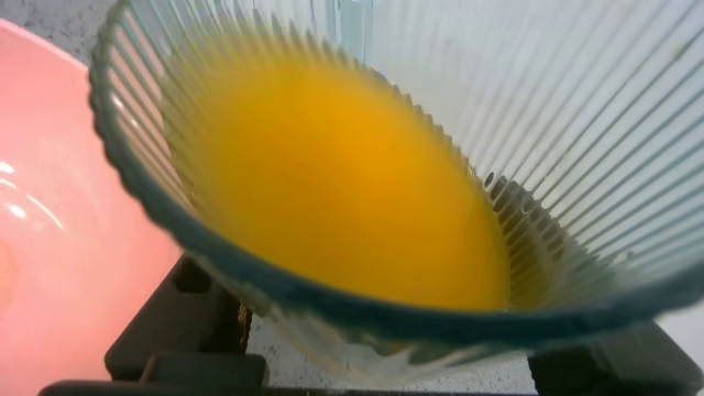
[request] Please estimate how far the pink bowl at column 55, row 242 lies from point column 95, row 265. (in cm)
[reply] 2.0 cm
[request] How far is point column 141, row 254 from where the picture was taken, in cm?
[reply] 13.9 cm
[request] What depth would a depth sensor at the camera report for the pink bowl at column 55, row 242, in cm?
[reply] 14.7 cm
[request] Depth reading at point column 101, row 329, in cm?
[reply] 14.0 cm
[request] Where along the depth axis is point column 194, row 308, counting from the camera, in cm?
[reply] 7.6 cm
